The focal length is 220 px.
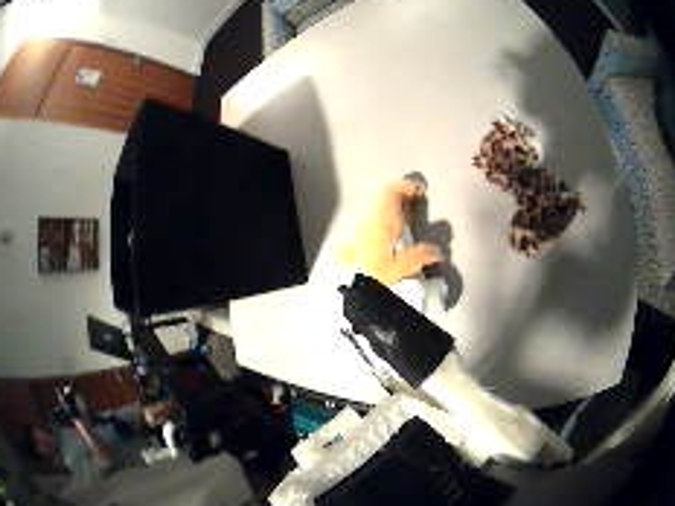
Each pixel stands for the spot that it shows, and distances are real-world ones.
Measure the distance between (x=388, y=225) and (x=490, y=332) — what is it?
204mm

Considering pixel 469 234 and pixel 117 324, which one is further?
pixel 117 324

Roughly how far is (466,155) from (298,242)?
302mm

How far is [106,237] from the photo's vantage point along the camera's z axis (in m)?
1.444

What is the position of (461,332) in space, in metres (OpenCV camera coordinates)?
(0.171, 0.110, 0.276)

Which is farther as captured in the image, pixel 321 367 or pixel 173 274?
pixel 321 367

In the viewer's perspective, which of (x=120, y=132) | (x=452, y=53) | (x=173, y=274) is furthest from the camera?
(x=120, y=132)

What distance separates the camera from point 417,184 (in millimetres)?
278

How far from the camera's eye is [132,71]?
1.375 m

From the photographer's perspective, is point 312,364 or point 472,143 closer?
point 472,143

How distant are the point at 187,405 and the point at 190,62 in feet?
13.643

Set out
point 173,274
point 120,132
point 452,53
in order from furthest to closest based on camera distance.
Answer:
point 120,132 > point 452,53 > point 173,274

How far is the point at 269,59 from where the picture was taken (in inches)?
16.97

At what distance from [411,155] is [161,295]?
0.365 m

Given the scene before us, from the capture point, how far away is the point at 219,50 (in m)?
2.000

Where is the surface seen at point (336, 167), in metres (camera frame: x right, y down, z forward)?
(0.000, -0.147, 0.361)

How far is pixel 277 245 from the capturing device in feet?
1.133

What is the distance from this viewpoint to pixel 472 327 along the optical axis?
0.269m

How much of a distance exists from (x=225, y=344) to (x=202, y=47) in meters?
4.365

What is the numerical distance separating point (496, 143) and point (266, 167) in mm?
336

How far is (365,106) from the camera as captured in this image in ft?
1.065

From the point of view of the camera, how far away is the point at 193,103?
89.75 inches

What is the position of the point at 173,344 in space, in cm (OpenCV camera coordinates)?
(-194.7, 118.3, 212.0)
